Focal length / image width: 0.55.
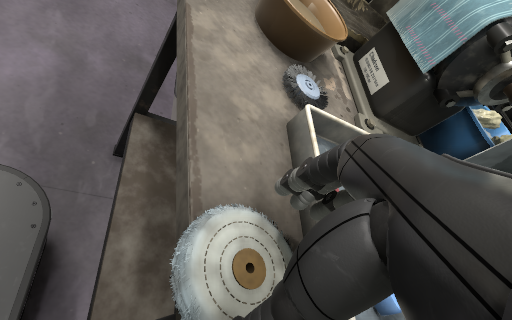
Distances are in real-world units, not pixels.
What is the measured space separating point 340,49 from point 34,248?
0.658 meters

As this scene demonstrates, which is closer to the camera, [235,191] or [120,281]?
[235,191]

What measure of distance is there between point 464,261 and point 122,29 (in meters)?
1.527

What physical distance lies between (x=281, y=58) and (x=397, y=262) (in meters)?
0.318

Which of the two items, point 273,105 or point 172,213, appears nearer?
point 273,105

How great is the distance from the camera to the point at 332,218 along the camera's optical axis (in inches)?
3.13

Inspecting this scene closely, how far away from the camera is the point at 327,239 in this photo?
3.01 inches

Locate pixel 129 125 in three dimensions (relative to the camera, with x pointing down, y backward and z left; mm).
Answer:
(-103, -871, 379)

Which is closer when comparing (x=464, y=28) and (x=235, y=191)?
(x=235, y=191)

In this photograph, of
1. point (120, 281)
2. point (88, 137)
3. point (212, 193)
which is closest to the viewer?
point (212, 193)

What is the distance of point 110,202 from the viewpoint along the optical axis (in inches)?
35.99

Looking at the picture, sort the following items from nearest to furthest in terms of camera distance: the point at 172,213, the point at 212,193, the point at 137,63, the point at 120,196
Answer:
the point at 212,193 < the point at 120,196 < the point at 172,213 < the point at 137,63

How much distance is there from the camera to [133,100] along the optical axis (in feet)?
3.775

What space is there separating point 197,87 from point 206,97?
11mm

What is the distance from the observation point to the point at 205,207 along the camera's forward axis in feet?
0.616

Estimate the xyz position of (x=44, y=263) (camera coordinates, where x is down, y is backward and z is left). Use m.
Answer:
(0.267, -0.749, 0.545)

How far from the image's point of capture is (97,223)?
2.836 feet

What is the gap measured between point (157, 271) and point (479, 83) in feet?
2.171

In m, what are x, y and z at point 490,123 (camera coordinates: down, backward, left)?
(-0.059, -0.473, -0.382)

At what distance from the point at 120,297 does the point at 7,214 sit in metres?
0.268

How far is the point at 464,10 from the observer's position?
1.007 feet

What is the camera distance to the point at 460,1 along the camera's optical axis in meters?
0.314

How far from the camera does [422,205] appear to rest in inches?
2.43
